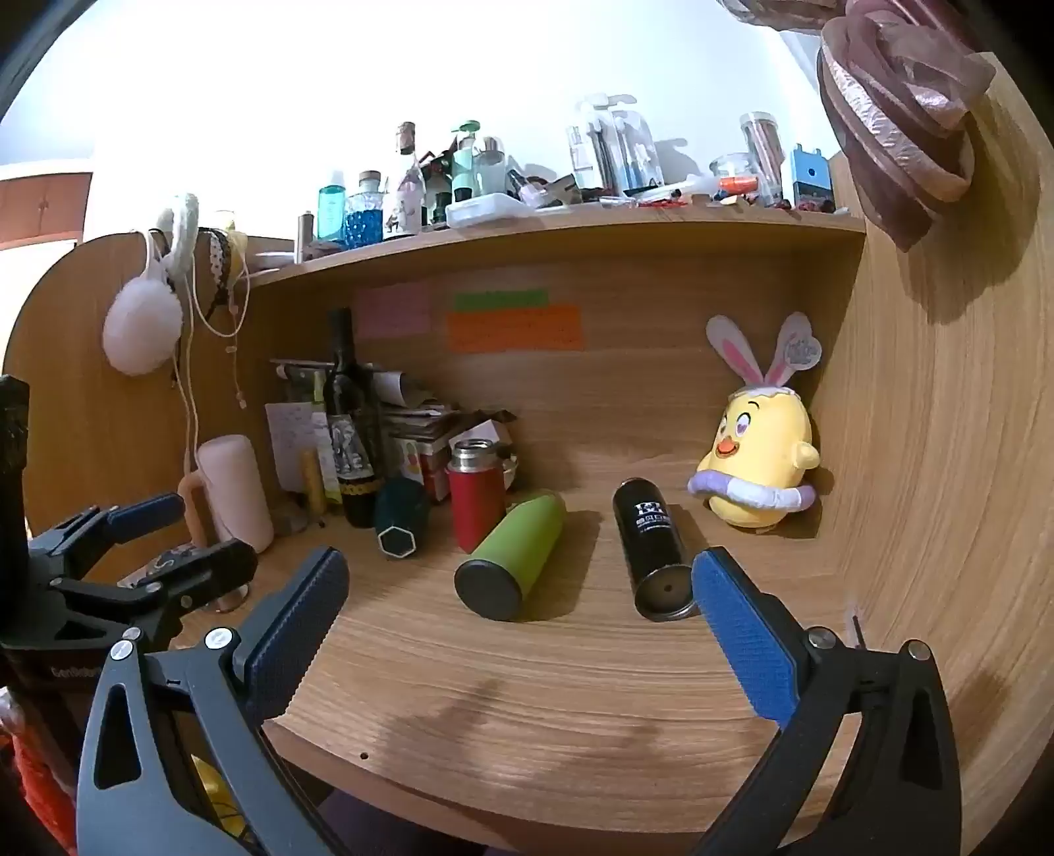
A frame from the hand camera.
the move from the black lid near (485, 587) to the dark wine bottle near (353, 411) in camera left/right, up/down, forward/back?
Options: right by 18 cm, down by 16 cm and forward by 14 cm | left by 18 cm, up by 16 cm and forward by 14 cm | right by 18 cm, up by 16 cm and forward by 14 cm | left by 18 cm, down by 16 cm and forward by 14 cm
=> left by 18 cm, up by 16 cm and forward by 14 cm
Is the black lid more than 5 cm wide?
Options: Yes | No
=> Yes
